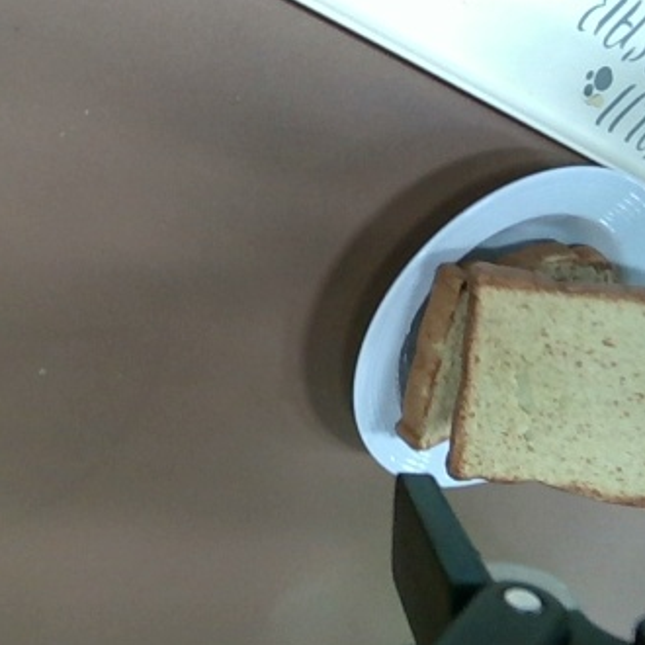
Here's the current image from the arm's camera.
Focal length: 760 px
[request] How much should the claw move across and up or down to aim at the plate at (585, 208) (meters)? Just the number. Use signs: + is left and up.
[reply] [-0.212, 0.048]
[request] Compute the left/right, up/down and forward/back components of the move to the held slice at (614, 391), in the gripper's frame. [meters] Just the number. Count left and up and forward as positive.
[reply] [-0.214, -0.044, 0.222]
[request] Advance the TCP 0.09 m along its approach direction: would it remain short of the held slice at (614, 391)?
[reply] Yes.
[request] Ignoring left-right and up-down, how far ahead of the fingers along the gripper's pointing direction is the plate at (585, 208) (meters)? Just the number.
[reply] 0.259
